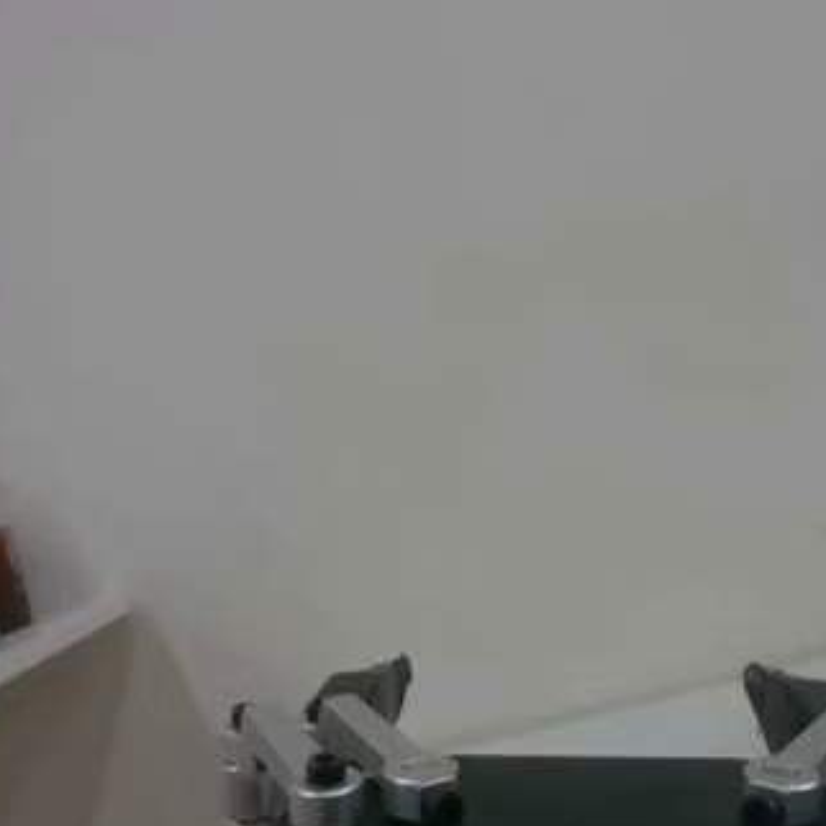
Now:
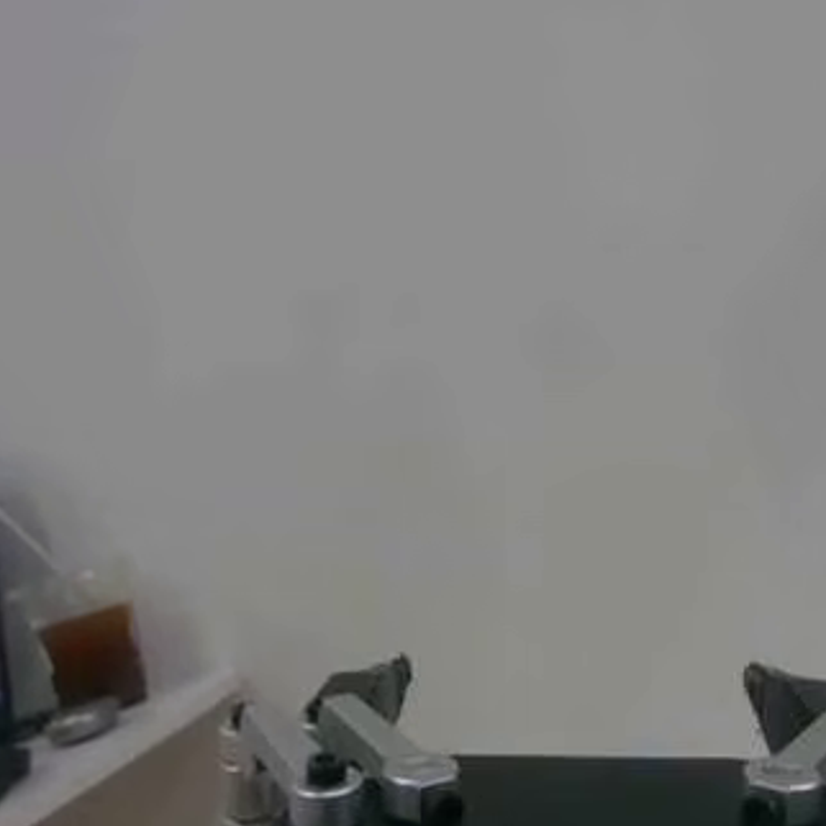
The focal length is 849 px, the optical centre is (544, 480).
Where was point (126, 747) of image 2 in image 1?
[5, 667]
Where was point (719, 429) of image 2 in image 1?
[603, 335]
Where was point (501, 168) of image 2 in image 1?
[379, 69]
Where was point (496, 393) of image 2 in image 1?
[381, 303]
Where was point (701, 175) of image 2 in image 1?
[582, 78]
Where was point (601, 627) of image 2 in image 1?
[492, 534]
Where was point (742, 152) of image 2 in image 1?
[622, 55]
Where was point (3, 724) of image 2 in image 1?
out of view
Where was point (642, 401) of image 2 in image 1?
[527, 308]
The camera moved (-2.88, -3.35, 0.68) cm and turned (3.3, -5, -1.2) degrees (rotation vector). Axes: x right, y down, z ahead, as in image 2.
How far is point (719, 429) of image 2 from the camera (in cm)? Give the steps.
Match in image 1: (603, 335)
Lens distortion: small
With the camera's turn undone = (603, 335) rotated by (-3.3, 5, 1.2) degrees = (680, 386)
Parallax in y = 386 - 429 = -43 px
Pixels from centre = 386 - 480 = -94 px
Depth = (focal length * move down - pixels from centre * move ahead) / parallax = (849 * (-3.35) - (-94) * 0.68) / (-43) = (-2844.15 - (-63.92)) / (-43) = -2780.23 / (-43) = 64.7 cm
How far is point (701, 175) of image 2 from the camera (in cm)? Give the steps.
Match in image 1: (582, 78)
Lens distortion: small
With the camera's turn undone = (582, 78) rotated by (-3.3, 5, 1.2) degrees = (663, 135)
Parallax in y = 135 - 175 = -40 px
Pixels from centre = 135 - 480 = -345 px
Depth = (focal length * move down - pixels from centre * move ahead) / parallax = (849 * (-3.35) - (-345) * 0.68) / (-40) = (-2844.15 - (-234.6)) / (-40) = -2609.55 / (-40) = 65.2 cm
